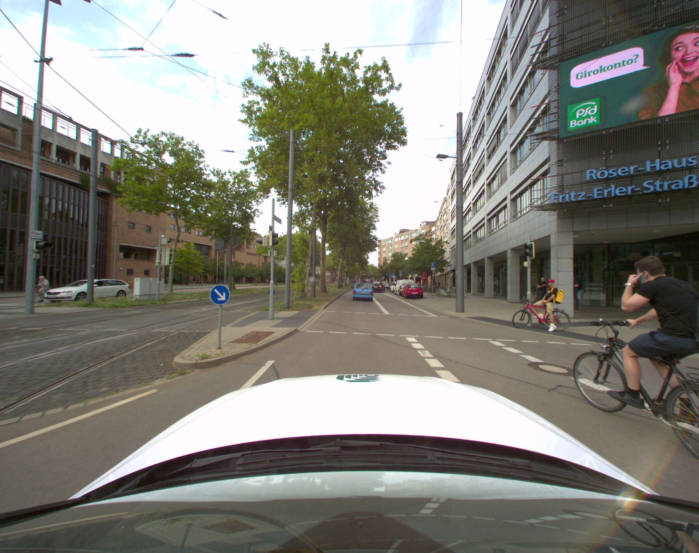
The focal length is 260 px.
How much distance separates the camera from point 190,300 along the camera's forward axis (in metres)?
19.8

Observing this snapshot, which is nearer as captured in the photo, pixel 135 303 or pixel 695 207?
pixel 695 207

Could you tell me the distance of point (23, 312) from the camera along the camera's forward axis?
38.3ft

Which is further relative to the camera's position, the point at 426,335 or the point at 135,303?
the point at 135,303

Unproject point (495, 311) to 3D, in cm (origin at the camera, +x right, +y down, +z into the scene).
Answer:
(766, 196, 1420)

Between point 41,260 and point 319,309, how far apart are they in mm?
32934

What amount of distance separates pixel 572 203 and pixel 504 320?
568 cm

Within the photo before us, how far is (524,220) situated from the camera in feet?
51.6

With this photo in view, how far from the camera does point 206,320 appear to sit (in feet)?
34.5

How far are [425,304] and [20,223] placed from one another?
3798 centimetres

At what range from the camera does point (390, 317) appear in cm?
1155

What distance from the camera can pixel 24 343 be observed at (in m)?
6.56

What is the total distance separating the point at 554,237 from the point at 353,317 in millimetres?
10184

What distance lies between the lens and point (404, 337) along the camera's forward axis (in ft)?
24.5

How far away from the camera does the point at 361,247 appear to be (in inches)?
1767

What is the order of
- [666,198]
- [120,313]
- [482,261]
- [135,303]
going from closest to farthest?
[666,198] < [120,313] < [135,303] < [482,261]

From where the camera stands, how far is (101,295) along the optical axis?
1775 cm

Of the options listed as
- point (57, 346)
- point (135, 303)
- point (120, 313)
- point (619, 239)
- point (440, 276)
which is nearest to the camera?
point (57, 346)

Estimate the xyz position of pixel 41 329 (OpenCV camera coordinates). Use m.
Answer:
(-9.93, 1.70, 8.28)

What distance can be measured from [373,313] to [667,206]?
12.6 m

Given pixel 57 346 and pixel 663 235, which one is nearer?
pixel 57 346

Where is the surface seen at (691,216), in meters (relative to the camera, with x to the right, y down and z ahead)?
(12.95, -2.23, 10.05)

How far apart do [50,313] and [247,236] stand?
26.6 m
